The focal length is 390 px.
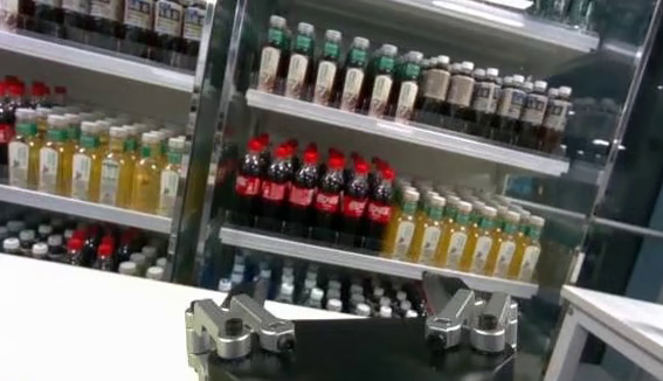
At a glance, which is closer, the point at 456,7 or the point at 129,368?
the point at 129,368

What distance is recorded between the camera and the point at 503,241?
104.6 centimetres

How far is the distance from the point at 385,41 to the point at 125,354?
1.139m

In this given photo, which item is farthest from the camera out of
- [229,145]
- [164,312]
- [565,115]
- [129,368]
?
[565,115]

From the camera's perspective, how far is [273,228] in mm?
1026

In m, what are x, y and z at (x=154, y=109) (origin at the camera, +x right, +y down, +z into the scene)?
(-0.567, -0.261, 1.260)

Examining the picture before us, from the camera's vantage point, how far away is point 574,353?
891 mm

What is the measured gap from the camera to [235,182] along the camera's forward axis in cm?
102.8

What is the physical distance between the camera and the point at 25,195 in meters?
0.946

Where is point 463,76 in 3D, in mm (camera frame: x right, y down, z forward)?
(345, -297, 1009)

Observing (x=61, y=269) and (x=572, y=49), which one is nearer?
(x=61, y=269)

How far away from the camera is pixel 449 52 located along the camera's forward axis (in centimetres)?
123.9

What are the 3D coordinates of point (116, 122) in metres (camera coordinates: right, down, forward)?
(-0.591, -0.188, 1.076)

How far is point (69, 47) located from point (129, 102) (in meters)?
0.332

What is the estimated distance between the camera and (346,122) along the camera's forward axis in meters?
0.987

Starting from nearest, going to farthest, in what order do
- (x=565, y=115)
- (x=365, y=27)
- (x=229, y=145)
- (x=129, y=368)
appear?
(x=129, y=368) → (x=229, y=145) → (x=565, y=115) → (x=365, y=27)

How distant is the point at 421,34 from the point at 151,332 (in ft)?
3.602

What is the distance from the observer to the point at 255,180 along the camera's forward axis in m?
0.999

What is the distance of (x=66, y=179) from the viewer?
3.227 ft

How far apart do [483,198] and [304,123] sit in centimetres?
60.8

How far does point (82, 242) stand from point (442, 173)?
1.117 metres

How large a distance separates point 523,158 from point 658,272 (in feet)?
4.326

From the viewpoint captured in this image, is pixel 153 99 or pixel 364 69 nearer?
pixel 364 69
